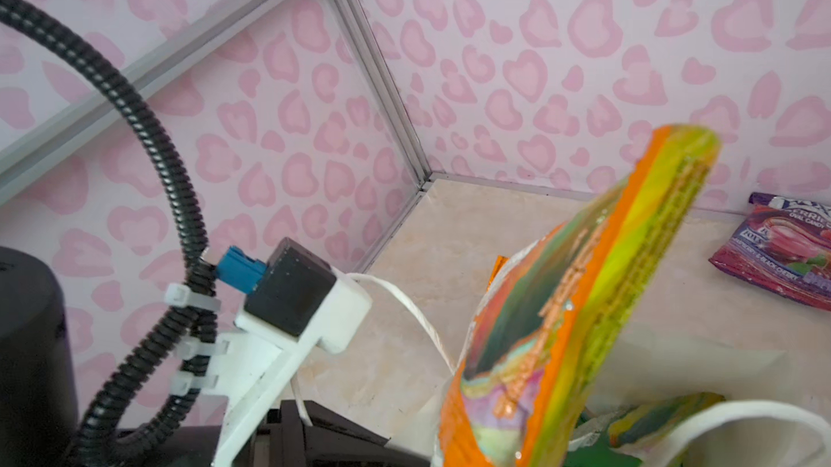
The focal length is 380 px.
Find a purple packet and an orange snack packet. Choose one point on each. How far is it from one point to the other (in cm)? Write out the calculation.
Purple packet: pixel (792, 249), depth: about 44.9 cm
Orange snack packet: pixel (561, 315), depth: about 6.6 cm
Gap across the image: about 37.0 cm
Depth gap = 44.9 - 6.6 = 38.3 cm
Total distance = sqrt(gap across the image^2 + depth gap^2) = sqrt(37.0^2 + 38.3^2) = 53.3 cm
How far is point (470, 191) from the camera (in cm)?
76.5
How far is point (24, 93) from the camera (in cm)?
40.1
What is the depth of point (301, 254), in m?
0.161
